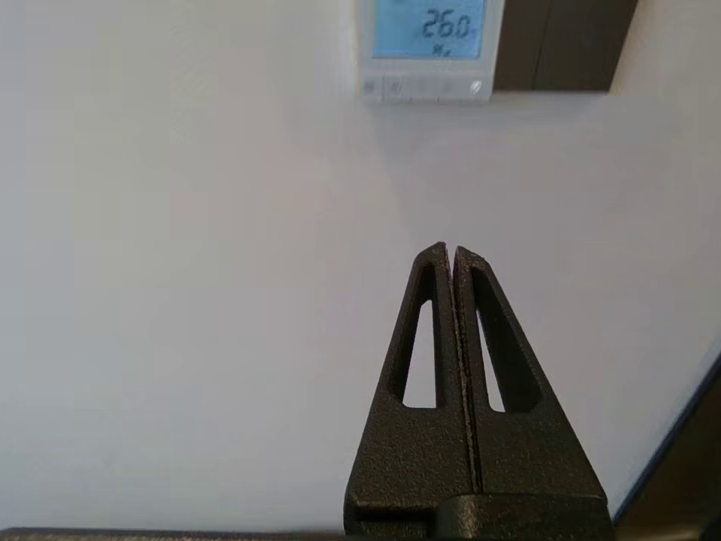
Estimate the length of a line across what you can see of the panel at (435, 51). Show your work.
Actual span ≈ 8.1 cm
Endpoints: (357, 51), (497, 51)
Span in pixels = 497 − 357 = 140 px
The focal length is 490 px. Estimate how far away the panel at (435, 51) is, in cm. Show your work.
Depth = focal length × actual span / span in pixels = 490 × 8.1 / 140 = 28.4 cm
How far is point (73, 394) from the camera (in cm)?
41.2
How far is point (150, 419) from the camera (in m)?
0.448
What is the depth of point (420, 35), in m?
0.271
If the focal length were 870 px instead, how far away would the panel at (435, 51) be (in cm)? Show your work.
Depth = focal length × actual span / span in pixels = 870 × 8.1 / 140 = 50.3 cm
